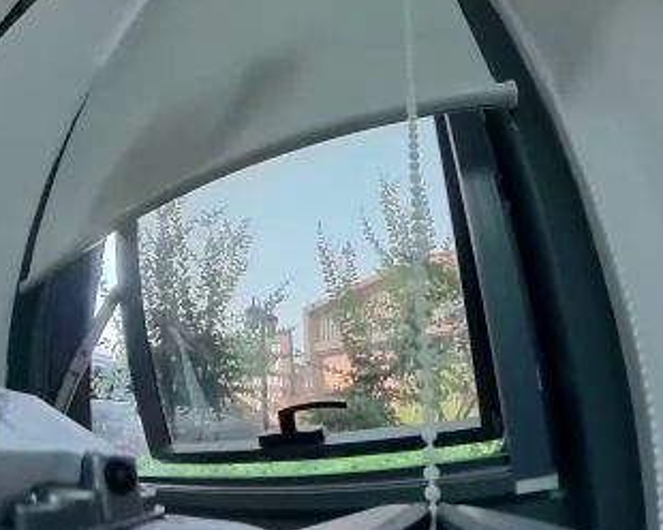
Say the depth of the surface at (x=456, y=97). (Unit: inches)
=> Around 11 in
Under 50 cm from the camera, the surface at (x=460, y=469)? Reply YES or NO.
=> YES
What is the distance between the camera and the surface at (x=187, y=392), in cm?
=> Around 60 cm
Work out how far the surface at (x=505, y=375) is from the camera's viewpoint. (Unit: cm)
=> Around 20 cm
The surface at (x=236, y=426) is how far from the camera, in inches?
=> Around 21 in
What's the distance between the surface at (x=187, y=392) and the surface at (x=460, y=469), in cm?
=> Around 56 cm
